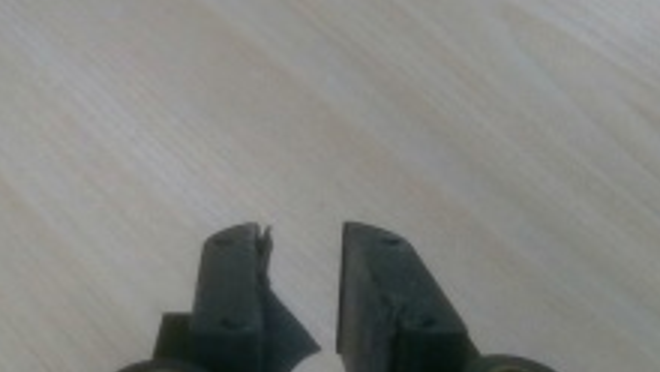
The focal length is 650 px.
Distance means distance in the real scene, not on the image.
The distance of the spot at pixel [331, 331] from the spot at pixel [505, 28] is about 10.3 cm.
The camera sees the spot at pixel [391, 52] at a depth of 19.3 cm.
Taking the spot at pixel [331, 331] as the reference, the spot at pixel [370, 85] is farther away by 3.1 cm.
